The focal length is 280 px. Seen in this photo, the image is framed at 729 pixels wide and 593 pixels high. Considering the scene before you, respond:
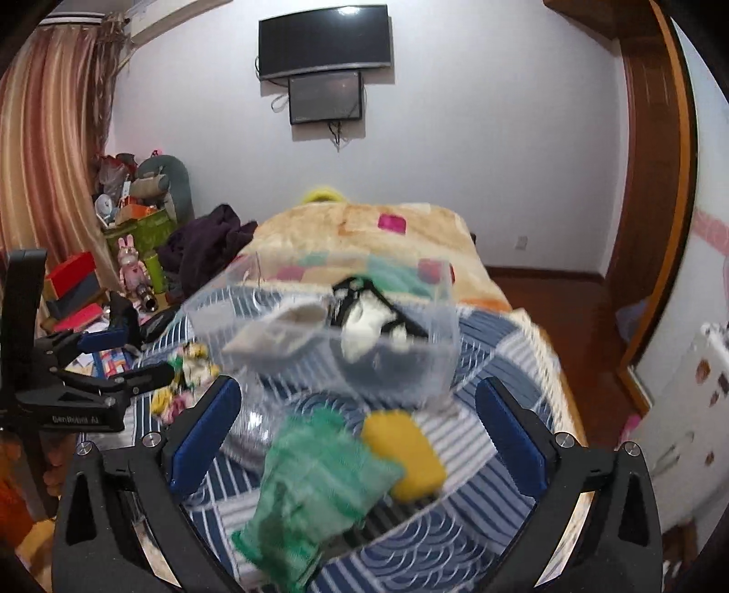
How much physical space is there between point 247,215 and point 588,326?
7.275 feet

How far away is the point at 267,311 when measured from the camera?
368 mm

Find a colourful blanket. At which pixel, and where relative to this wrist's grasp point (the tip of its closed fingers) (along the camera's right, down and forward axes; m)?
(364, 228), offset (0.023, -0.252, 0.659)

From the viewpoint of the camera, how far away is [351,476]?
0.12 meters

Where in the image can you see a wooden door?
(656, 182)

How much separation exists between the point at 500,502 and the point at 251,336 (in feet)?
0.79

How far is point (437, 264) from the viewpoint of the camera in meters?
0.32

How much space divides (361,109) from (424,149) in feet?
1.37

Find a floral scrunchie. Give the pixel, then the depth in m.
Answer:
(182, 379), 0.226 m

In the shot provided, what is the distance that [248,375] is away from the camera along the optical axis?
263mm

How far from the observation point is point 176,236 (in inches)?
34.47

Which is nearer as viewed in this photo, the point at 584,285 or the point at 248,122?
the point at 248,122

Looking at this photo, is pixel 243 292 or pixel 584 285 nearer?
pixel 243 292

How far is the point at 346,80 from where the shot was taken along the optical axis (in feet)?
3.71

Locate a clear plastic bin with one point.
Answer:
(437, 360)

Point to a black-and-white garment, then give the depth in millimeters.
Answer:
(369, 319), 307 millimeters

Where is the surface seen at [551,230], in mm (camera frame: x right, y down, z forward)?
(1322, -498, 1532)

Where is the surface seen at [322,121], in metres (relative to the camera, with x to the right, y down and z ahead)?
(-0.180, -0.980, 1.285)

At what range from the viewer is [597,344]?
111.6 cm

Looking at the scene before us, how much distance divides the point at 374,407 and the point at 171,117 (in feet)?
6.82

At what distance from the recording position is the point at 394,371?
0.705ft

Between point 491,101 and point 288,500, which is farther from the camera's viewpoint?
point 491,101

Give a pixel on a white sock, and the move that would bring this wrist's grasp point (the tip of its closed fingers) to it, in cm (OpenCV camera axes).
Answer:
[278,329], offset (-6.3, -1.6, 8.7)
